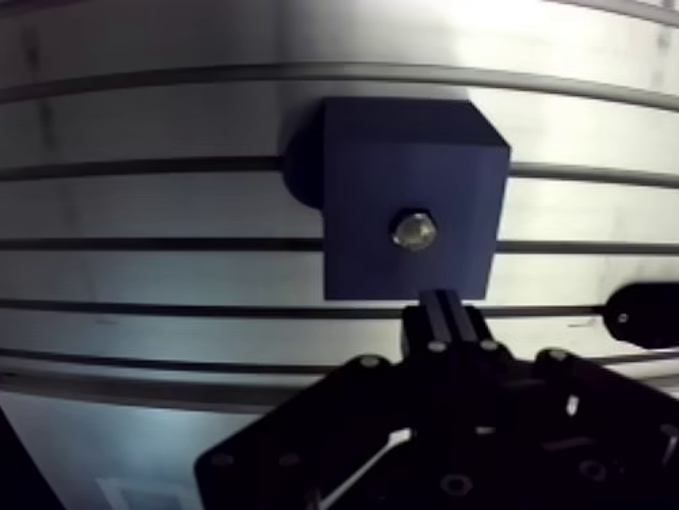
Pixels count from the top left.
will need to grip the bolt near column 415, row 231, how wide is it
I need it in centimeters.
1.9cm.
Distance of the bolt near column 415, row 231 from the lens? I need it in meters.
0.211m.
